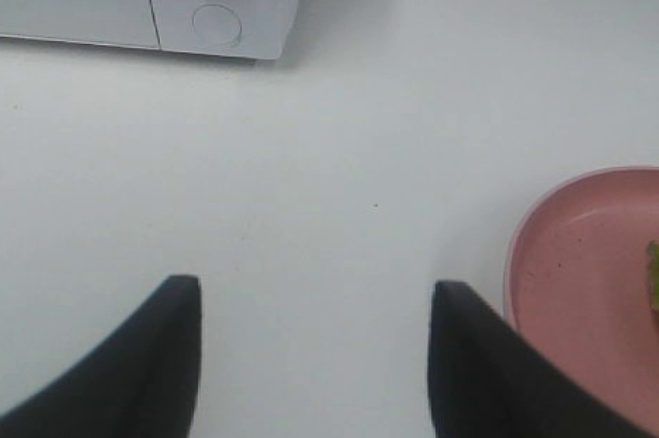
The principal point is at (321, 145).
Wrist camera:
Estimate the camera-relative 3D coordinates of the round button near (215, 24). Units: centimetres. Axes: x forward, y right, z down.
(50.0, -7.5, -8.4)
